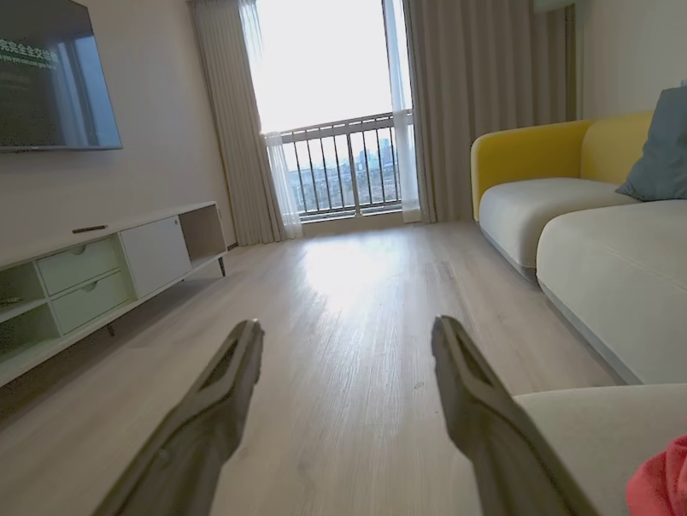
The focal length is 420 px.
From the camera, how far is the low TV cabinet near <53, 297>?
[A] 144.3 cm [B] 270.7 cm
A
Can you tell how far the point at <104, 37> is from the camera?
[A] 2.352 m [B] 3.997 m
A
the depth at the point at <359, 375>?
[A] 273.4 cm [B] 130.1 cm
B
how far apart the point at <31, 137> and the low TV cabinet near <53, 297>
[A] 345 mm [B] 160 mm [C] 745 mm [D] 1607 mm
C
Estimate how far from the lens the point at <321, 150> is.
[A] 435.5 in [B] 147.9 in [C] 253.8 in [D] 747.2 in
B
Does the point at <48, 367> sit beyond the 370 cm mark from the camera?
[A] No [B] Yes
A
